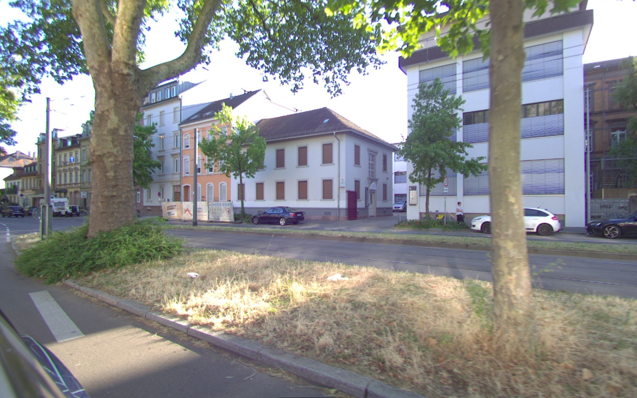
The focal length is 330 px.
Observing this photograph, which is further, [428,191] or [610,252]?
[428,191]

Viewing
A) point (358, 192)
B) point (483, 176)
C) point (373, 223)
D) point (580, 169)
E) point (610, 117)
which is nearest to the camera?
point (580, 169)

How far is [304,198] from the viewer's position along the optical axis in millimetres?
32100

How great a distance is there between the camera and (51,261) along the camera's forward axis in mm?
6882

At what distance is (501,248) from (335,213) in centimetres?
1961

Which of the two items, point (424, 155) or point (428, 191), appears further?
point (428, 191)

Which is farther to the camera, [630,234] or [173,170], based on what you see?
[173,170]

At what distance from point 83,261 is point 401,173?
5462 centimetres

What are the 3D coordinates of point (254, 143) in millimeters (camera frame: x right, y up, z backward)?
(-5250, 4711, -29571)

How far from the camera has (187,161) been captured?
139 feet

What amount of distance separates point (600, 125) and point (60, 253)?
1788 inches

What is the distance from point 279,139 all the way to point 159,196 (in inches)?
681

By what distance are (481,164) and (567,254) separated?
11.8 metres

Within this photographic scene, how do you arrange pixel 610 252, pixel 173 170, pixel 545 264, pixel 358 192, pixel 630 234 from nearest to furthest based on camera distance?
pixel 545 264 < pixel 610 252 < pixel 630 234 < pixel 358 192 < pixel 173 170

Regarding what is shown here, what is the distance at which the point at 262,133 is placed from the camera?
3731 centimetres

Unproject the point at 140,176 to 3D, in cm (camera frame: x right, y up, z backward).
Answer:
(-2200, 268, -4205)

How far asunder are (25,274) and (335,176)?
80.9ft

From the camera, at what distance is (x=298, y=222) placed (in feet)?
86.5

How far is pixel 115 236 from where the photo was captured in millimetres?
7470

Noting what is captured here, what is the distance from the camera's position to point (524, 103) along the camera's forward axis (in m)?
2.56

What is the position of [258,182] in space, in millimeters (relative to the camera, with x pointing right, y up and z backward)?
(-5851, 1627, -35316)

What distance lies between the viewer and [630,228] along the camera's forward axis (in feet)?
49.9

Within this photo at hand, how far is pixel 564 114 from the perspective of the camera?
2095 centimetres
